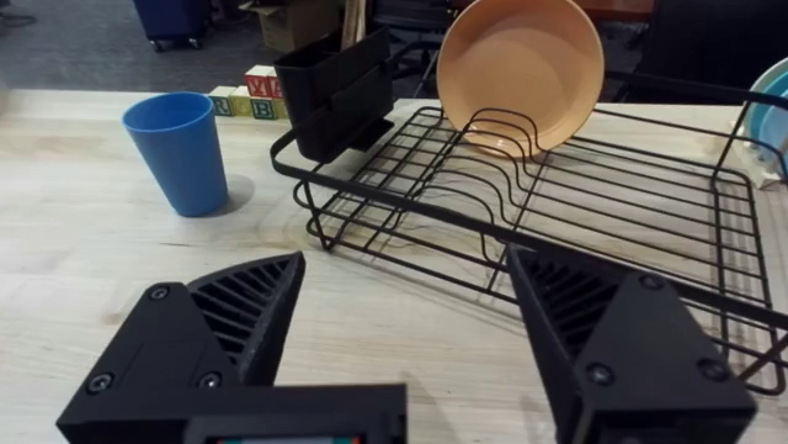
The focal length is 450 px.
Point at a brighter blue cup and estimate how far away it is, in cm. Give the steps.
Position in the image: (181, 151)
Endpoints: (157, 95), (222, 207)
Span in the image = sqrt((222 - 157)**2 + (207 - 95)**2) = 129 px
Real span ~ 12.1 cm
Depth = focal length * real span / span in the image = 450 * 12.1 / 129 = 42.2 cm
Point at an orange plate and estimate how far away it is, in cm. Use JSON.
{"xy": [521, 72], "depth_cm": 49.8}
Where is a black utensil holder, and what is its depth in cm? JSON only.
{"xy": [329, 91], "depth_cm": 42.1}
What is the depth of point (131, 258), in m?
0.408
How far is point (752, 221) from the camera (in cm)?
41.7
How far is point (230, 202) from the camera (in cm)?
46.9
